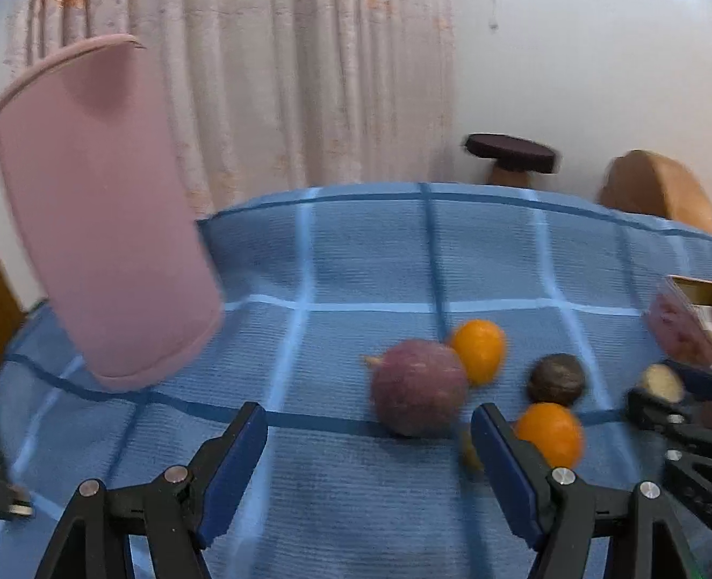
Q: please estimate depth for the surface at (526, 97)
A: 72.8 in
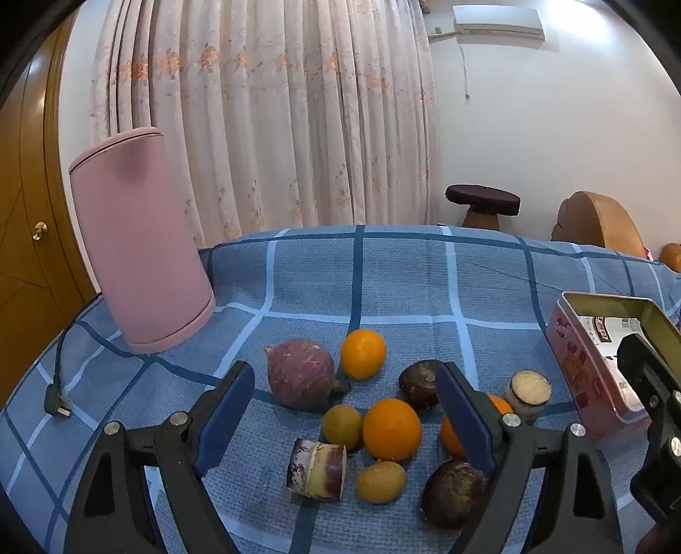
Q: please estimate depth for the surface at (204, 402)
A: 3.1 in
